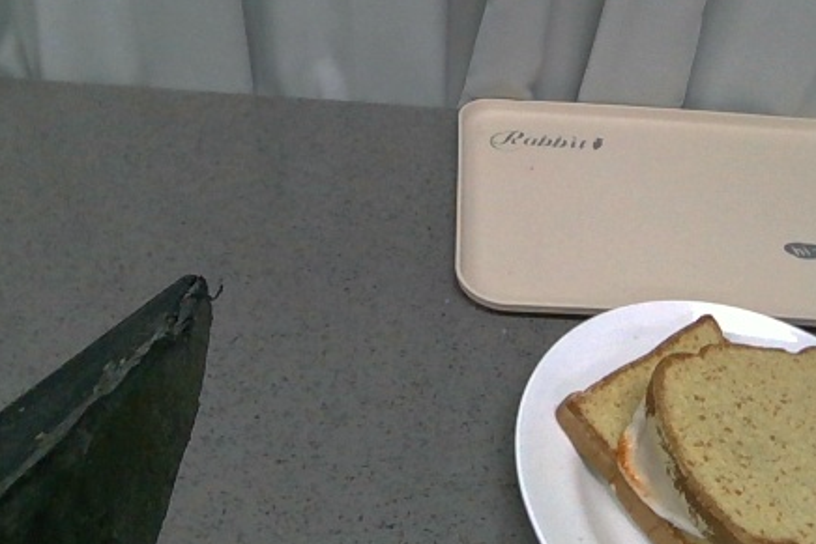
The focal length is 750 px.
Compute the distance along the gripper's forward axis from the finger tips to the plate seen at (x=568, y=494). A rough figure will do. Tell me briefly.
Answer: It's 15cm.
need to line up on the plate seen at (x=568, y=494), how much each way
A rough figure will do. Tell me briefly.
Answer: 5cm right and 25cm down, then it's aligned.
